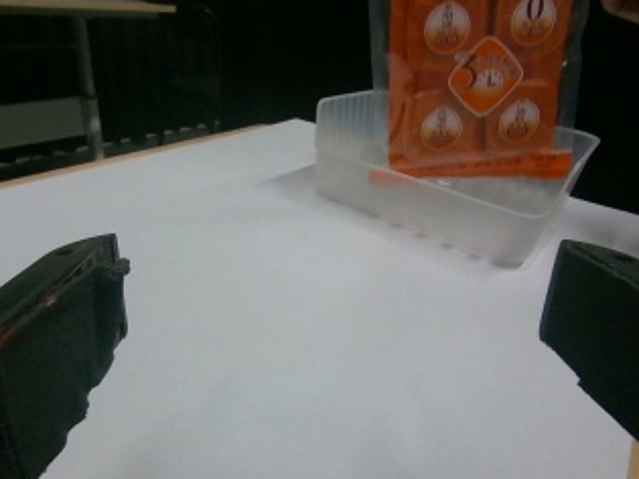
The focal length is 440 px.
far object the tray walls near x=471, y=214 vs the spot at x=134, y=100:
the spot at x=134, y=100
distance camera to the spot at x=575, y=449:
22.3 centimeters
nearest pick (the spot at x=106, y=337, the spot at x=461, y=449):
the spot at x=106, y=337
the spot at x=106, y=337–the tray walls near x=471, y=214 distance:
33.0 centimeters
the spot at x=169, y=463/the spot at x=550, y=392 farther from lens:
the spot at x=550, y=392
the spot at x=41, y=70 distance from lens:
173.2 centimeters
the spot at x=41, y=70 to the spot at x=169, y=463 straight line:
204.4 centimeters
